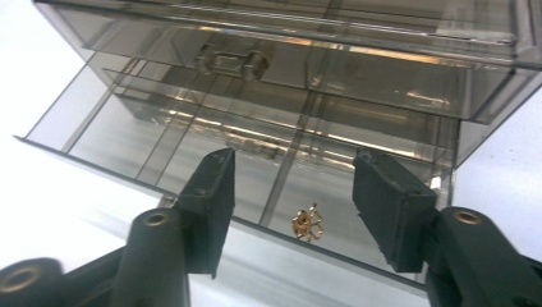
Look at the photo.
Say the depth of pixel <465, 173>. In cm, please. Just the number. 18.0
What's the depth of pixel <50, 178> in this frame, in cm? Just the number. 21.7
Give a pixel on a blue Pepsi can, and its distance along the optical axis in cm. Can't see any blue Pepsi can
Give a pixel on the open drawer, and its distance along the optical axis in cm. <192, 147>, 21.6 centimeters
